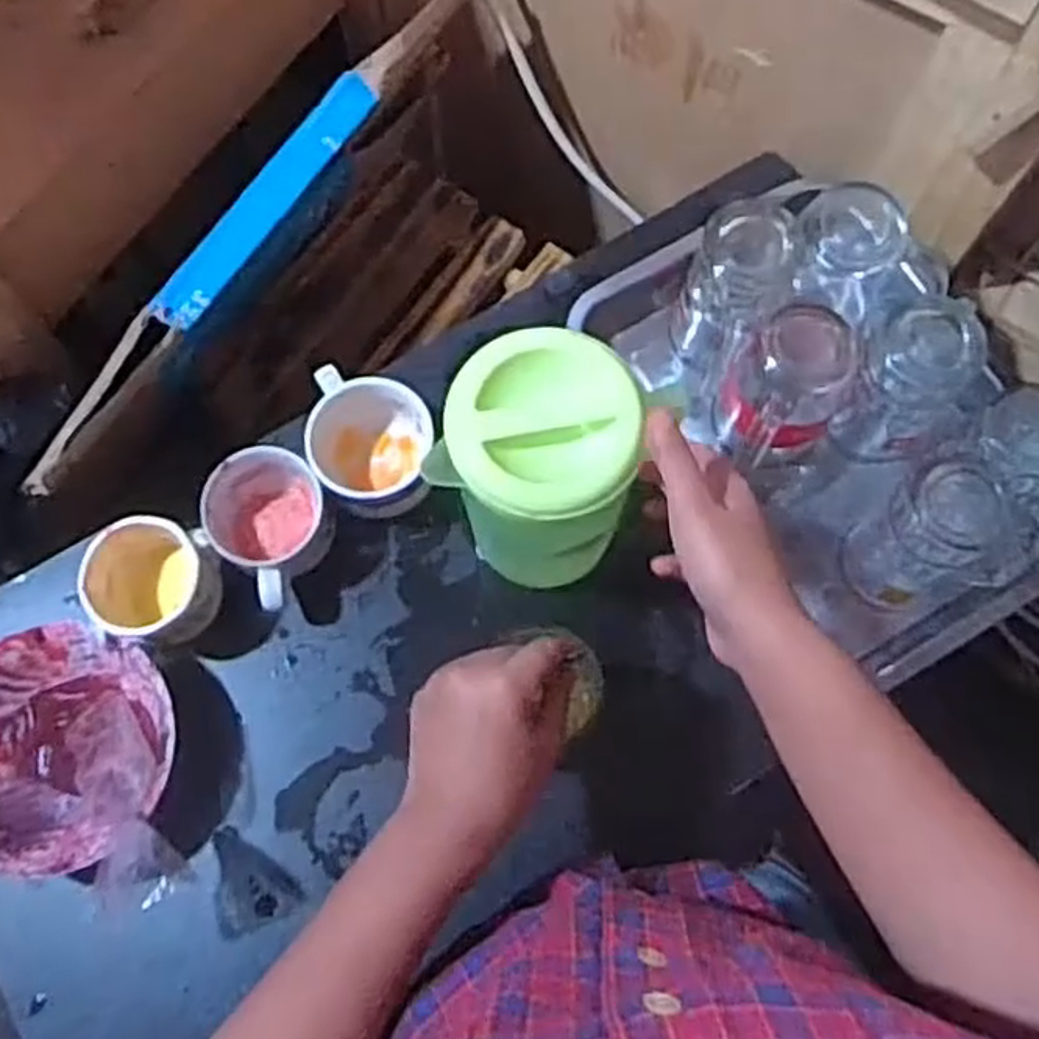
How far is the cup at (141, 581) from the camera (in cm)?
70.2
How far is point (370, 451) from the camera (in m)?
0.699
